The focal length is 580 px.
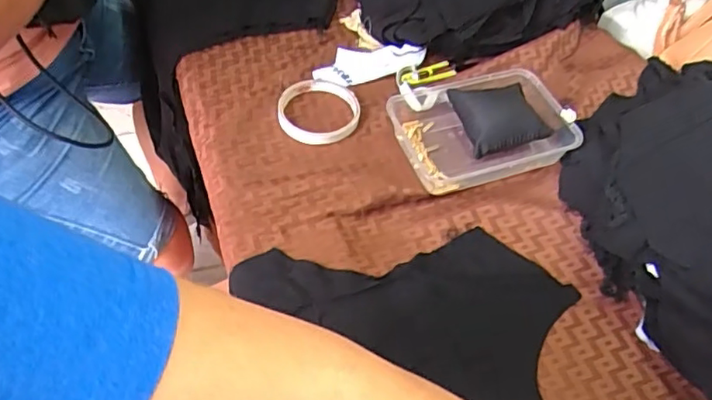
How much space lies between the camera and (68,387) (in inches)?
7.16

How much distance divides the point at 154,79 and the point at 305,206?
20.02 inches

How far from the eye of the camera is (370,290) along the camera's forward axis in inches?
19.54

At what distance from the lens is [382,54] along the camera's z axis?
660mm

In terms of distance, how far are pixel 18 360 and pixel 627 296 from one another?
489 mm

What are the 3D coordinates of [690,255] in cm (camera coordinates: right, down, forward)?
(25.6, 4.2, 44.1)

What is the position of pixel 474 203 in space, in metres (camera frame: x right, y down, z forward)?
(0.118, 0.003, 0.572)

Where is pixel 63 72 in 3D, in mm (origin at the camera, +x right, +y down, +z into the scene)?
(-397, -173, 782)

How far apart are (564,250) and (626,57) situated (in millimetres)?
291

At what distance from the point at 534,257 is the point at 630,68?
289 millimetres

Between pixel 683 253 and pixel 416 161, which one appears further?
pixel 416 161

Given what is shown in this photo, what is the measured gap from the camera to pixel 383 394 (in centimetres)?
23.5

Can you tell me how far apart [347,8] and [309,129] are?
8.21 inches

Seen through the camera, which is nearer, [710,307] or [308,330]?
[308,330]

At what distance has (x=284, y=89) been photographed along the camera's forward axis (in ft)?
2.007

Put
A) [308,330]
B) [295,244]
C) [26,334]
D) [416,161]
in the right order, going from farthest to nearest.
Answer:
[416,161] → [295,244] → [308,330] → [26,334]

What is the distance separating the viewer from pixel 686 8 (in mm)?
712

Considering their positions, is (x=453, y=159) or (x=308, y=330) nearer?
(x=308, y=330)

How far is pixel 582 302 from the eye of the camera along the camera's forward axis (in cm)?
51.7

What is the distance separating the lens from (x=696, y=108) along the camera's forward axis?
0.504 metres

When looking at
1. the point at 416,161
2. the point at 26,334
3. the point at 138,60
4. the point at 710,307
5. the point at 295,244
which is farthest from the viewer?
the point at 138,60

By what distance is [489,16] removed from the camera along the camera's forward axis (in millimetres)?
654

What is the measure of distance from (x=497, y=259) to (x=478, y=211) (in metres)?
0.054
